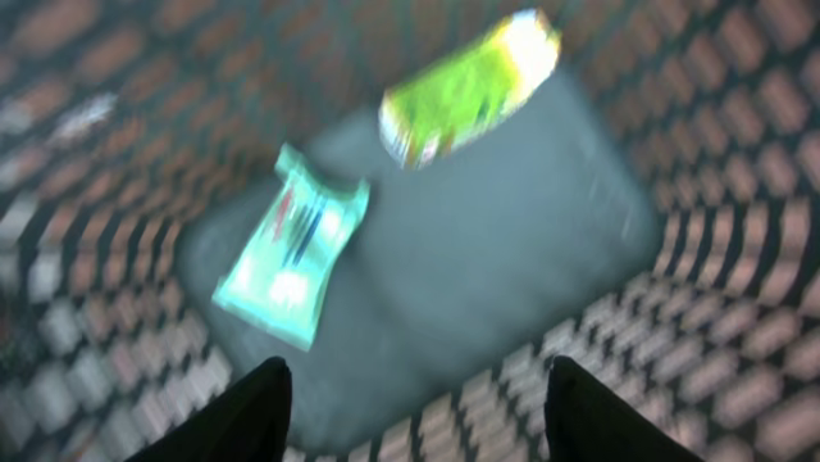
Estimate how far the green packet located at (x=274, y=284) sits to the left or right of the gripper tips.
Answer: Around 10.5 cm to the left.
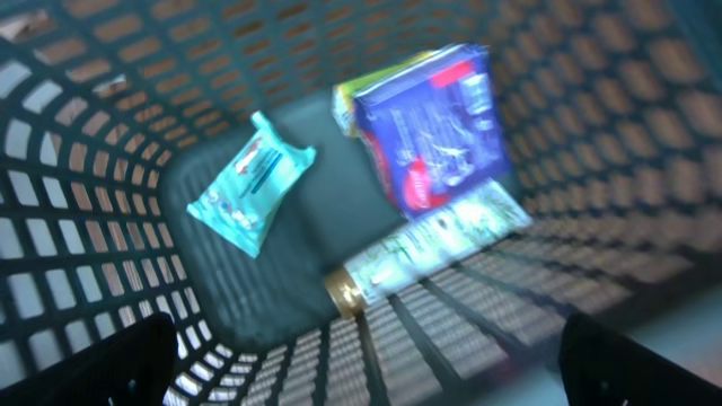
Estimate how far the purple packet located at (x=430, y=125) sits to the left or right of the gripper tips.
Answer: Around 5.9 cm to the right.
